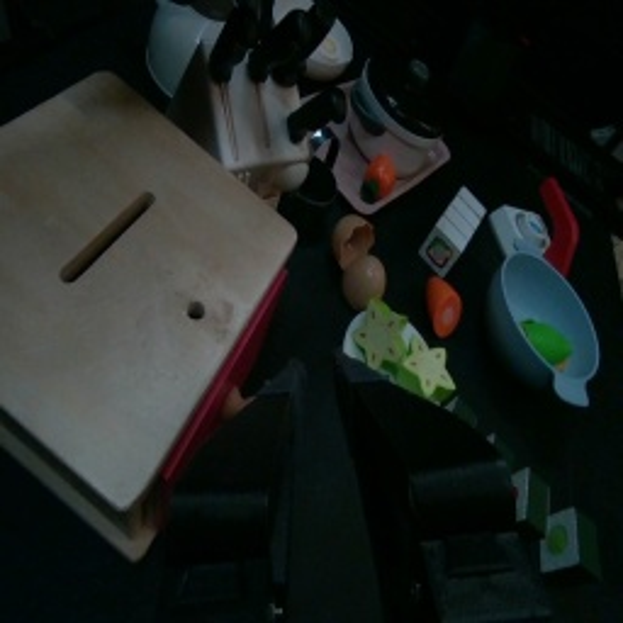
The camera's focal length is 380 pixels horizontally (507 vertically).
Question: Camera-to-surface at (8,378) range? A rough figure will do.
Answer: 20 cm.

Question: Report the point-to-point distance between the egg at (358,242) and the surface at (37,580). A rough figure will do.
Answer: I get 41 cm.

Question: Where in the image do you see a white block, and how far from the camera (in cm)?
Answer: (456,227), 53 cm

